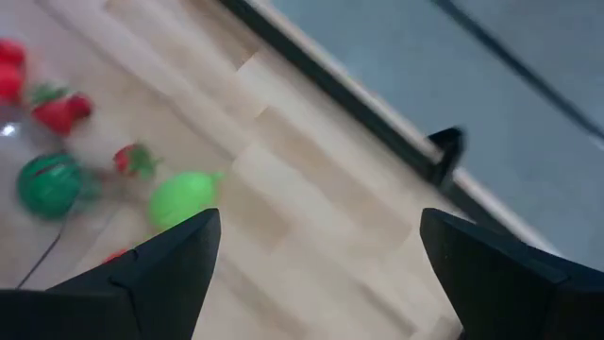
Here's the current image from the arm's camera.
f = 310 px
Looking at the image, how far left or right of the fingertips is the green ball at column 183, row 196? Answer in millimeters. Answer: 120 millimeters to the left
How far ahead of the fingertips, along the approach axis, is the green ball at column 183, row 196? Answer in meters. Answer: 0.162 meters
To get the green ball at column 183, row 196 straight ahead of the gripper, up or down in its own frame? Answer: down
